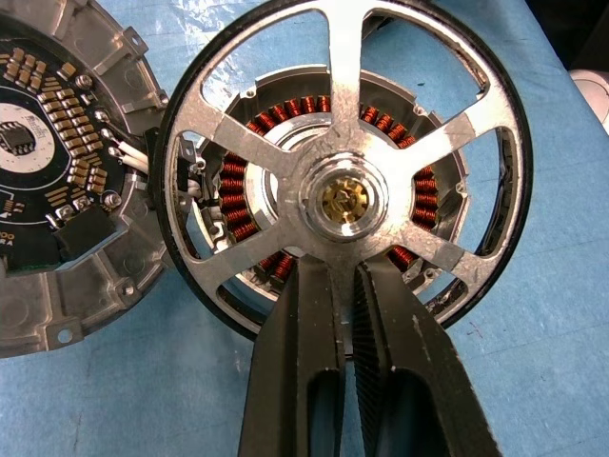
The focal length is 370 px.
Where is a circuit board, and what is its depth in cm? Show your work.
Location: (39, 142)
Edge pixels: (62, 48), (62, 262)
Size in the image = 262 - 48 = 214 px
Actual size ≈ 5.5 cm
Depth = focal length · actual size / size in the image = 370 · 5.5 / 214 = 9.5 cm
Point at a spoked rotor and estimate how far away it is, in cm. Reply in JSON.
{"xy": [344, 197], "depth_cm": 8.3}
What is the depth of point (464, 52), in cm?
8.0
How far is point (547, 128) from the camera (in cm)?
18.4
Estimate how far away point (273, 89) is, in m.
0.136
